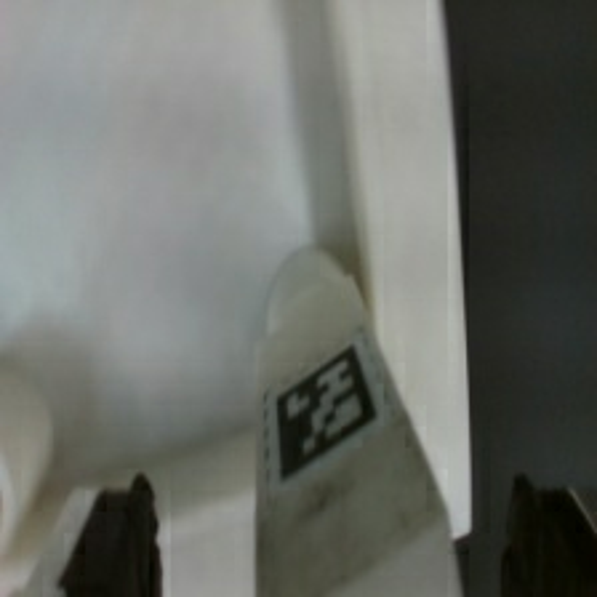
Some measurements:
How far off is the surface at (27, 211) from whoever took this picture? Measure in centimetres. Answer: roughly 12.4 cm
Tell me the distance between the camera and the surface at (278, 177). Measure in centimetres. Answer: roughly 14.0 cm
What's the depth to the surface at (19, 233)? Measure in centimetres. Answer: roughly 12.5 cm
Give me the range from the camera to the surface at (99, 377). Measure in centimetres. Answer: roughly 13.4 cm
